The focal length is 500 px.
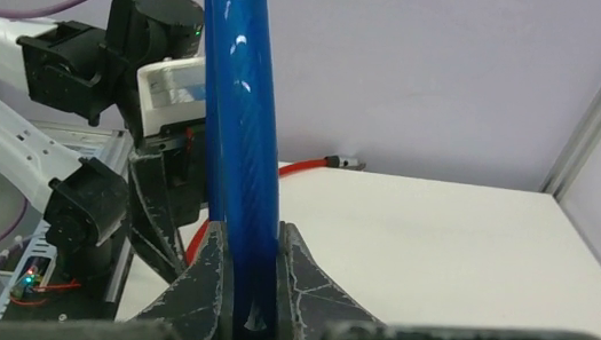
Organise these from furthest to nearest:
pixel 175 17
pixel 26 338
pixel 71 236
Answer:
pixel 71 236
pixel 175 17
pixel 26 338

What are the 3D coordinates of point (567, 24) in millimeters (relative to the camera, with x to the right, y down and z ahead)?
(402, -220, 779)

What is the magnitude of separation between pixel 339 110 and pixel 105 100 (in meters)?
0.497

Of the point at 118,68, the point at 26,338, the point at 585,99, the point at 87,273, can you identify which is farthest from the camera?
the point at 585,99

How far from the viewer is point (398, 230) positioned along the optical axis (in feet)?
2.539

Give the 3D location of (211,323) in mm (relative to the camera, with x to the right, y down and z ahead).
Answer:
(-14, 23, 75)

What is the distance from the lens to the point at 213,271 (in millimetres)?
101

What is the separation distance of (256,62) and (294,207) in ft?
2.203

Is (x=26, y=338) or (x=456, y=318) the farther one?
(x=456, y=318)

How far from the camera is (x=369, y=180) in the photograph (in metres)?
0.867

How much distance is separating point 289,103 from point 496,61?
336 millimetres

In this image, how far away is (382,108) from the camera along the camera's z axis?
2.795 feet

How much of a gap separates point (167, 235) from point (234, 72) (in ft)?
0.845

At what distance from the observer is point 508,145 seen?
2.982 feet

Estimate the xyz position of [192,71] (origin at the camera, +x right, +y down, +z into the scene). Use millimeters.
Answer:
(-67, -61, 304)

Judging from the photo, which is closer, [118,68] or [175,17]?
[175,17]

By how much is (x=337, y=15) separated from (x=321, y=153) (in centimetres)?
25.4

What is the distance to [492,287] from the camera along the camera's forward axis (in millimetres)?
713

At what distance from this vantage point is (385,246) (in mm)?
739

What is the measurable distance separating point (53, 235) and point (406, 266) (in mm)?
469

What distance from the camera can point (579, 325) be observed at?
68.8 centimetres

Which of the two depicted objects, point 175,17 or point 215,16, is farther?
point 175,17

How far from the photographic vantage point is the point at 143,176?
1.053ft
